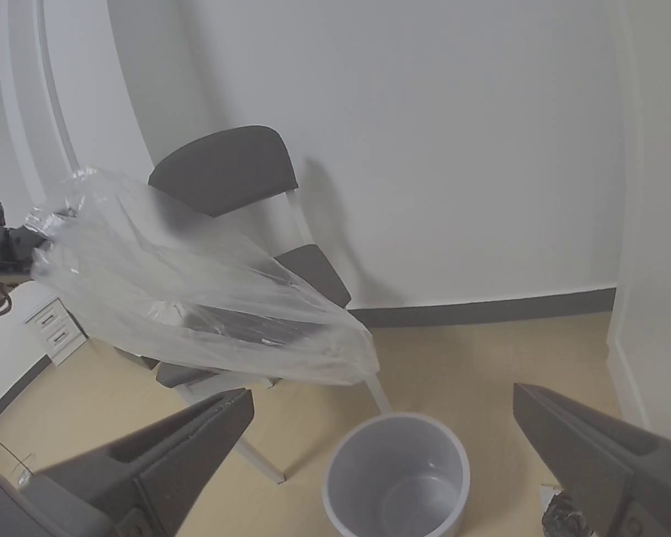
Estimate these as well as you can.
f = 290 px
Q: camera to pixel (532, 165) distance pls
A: About 564 mm.
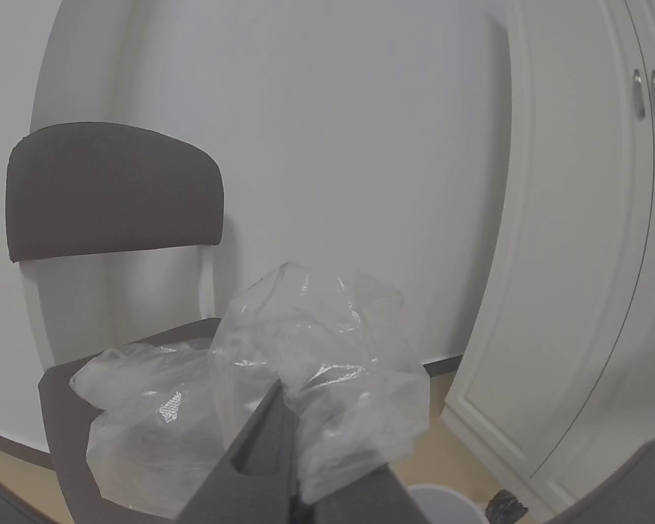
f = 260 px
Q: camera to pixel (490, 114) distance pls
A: About 832 mm.
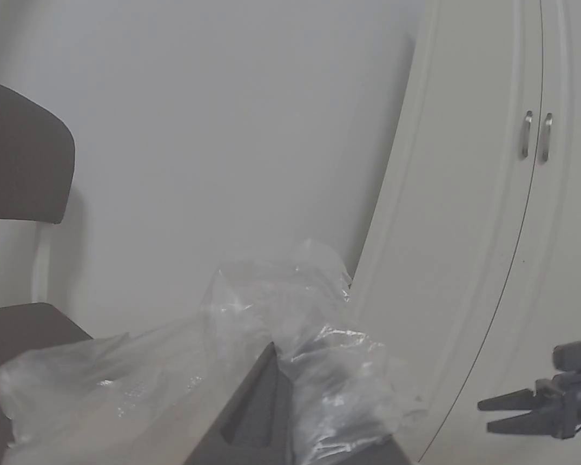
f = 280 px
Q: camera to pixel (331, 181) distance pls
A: About 959 mm.
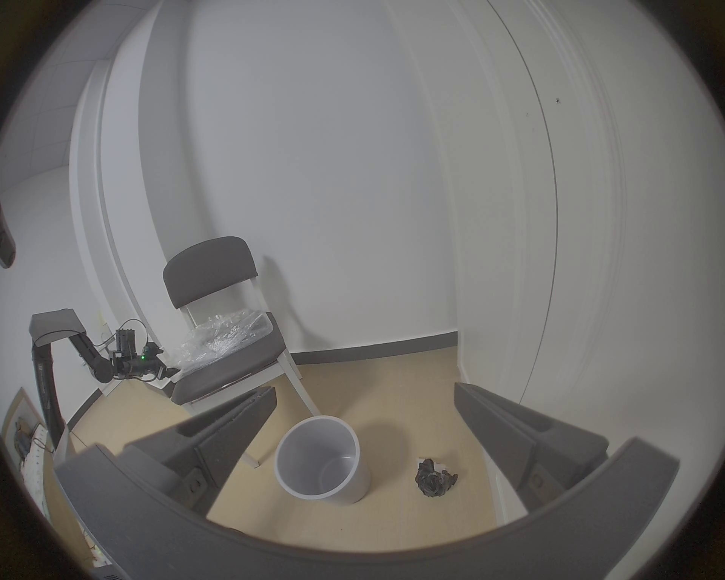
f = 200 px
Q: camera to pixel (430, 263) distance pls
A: About 767 mm.
